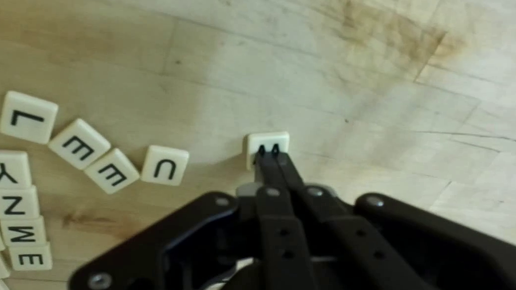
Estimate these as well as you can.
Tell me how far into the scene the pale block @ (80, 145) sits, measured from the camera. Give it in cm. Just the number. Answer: 15.3
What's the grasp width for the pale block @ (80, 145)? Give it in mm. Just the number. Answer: 18
